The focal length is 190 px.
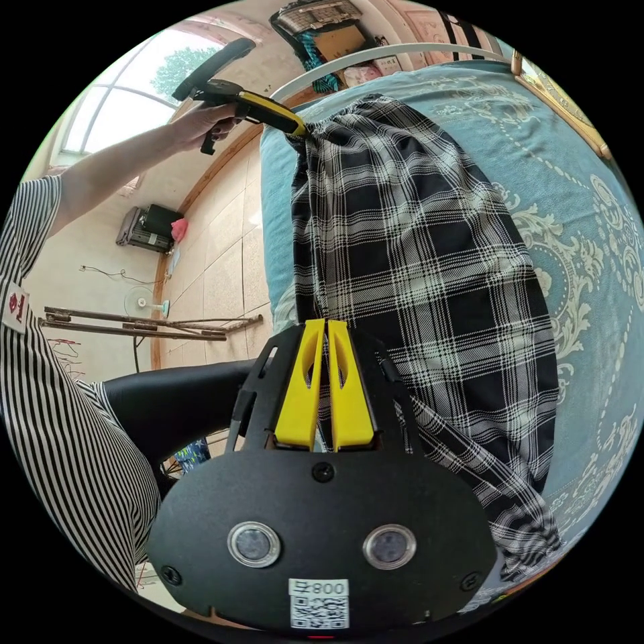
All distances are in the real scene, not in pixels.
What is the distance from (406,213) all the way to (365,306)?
2.92 inches

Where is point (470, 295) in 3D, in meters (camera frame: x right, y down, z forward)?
(0.087, -0.020, 0.091)

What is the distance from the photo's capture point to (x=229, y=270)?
1119 mm

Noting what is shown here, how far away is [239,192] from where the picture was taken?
4.043 feet

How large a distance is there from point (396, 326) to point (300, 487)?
99mm

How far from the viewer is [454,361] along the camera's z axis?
0.094 m

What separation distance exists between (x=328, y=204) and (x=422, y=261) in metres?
0.088

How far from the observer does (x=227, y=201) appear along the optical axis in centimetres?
133.2

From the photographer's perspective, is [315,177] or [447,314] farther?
[315,177]

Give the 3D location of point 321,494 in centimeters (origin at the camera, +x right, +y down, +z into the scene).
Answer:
(-0.1, 4.4, 3.9)

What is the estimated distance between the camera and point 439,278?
0.101m

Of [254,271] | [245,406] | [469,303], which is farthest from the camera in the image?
[254,271]

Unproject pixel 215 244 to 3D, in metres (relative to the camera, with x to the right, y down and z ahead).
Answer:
(-0.904, -0.692, 1.308)

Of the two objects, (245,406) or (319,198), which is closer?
(245,406)

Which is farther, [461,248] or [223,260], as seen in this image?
[223,260]

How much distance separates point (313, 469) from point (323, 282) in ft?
0.376

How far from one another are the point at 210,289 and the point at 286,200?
4.466 feet

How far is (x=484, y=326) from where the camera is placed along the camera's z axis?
3.41 inches

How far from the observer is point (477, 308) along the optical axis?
0.089m

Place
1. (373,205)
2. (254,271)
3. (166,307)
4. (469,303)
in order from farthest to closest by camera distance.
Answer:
(166,307), (254,271), (373,205), (469,303)

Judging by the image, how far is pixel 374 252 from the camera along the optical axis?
0.121 m

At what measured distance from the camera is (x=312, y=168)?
0.141 metres

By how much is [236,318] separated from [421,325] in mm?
1062
